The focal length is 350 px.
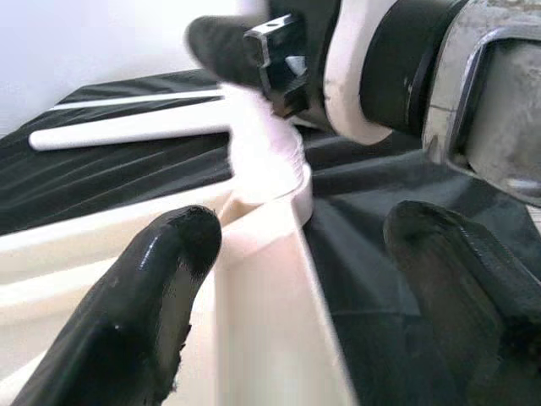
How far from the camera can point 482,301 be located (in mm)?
61

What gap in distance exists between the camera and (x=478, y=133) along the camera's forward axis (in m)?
0.094

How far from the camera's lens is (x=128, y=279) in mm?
63

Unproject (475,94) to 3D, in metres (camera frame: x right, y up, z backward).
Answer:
(0.055, 0.029, -0.090)

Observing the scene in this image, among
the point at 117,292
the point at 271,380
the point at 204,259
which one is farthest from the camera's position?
the point at 271,380

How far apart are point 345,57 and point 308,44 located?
0.043 ft

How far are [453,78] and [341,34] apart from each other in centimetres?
3.5

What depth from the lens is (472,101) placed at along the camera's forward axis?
91 mm

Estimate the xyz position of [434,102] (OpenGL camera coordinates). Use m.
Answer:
(0.047, 0.029, -0.097)

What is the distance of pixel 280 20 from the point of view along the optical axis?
0.109 m

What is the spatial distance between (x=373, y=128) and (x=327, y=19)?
0.144 ft

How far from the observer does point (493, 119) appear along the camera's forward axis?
88 mm

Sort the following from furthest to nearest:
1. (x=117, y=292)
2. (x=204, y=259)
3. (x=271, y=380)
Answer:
(x=271, y=380) > (x=204, y=259) > (x=117, y=292)

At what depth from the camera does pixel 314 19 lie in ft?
0.347

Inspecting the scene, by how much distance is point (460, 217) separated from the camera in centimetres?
7.5

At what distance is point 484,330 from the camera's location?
0.060 metres

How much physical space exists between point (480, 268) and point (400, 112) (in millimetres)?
60

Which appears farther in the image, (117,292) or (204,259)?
(204,259)

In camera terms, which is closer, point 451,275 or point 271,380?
point 451,275

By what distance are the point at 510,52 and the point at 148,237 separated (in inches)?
3.73

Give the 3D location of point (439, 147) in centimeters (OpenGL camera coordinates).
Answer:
(5.0, 1.7, -10.1)

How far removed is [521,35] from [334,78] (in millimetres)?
49

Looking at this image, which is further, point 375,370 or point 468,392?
point 375,370
